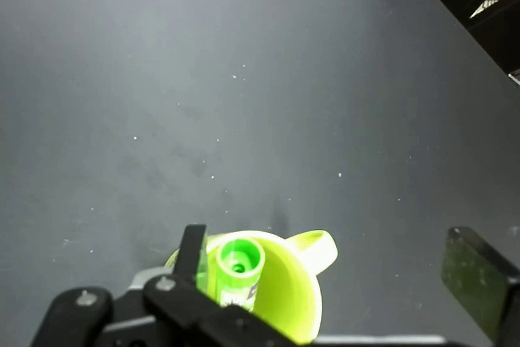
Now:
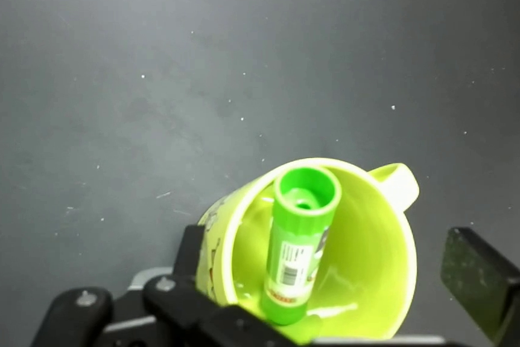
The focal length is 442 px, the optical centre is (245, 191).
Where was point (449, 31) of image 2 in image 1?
[395, 113]
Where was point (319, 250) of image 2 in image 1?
[249, 298]
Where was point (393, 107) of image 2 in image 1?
[339, 174]
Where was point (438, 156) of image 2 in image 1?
[374, 217]
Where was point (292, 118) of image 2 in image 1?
[254, 178]
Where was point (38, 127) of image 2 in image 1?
[47, 174]
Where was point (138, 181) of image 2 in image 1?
[123, 223]
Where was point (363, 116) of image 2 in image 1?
[314, 180]
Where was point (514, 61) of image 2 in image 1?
[448, 141]
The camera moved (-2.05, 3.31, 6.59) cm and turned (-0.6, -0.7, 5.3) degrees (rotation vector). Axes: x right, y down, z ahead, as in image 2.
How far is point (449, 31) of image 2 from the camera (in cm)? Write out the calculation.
In image 1: (395, 113)
Lens distortion: small
Without the rotation = (395, 113) rotated by (0.6, 0.7, -5.3) degrees = (393, 94)
Disparity in y = 94 − 31 = 63 px
Pixels from centre = 94 − 191 = -97 px
Depth = (focal length × move down − pixels from centre × move ahead) ÷ disparity = (442 × 3.31 − (-97) × 6.59) ÷ 63 = (1463.02 − (-639.23)) ÷ 63 = 2102.25 ÷ 63 = 33.4 cm
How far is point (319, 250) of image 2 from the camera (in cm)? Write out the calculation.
In image 1: (249, 298)
Lens distortion: small
Without the rotation = (249, 298) rotated by (0.6, 0.7, -5.3) degrees = (264, 292)
Disparity in x = 264 − 319 = -55 px
Pixels from centre = 264 − 245 = 19 px
Depth = (focal length × move right − pixels from centre × move ahead) ÷ disparity = (442 × (-2.05) − 19 × 6.59) ÷ (-55) = (-906.1 − 125.21) ÷ (-55) = -1031.31 ÷ (-55) = 18.8 cm
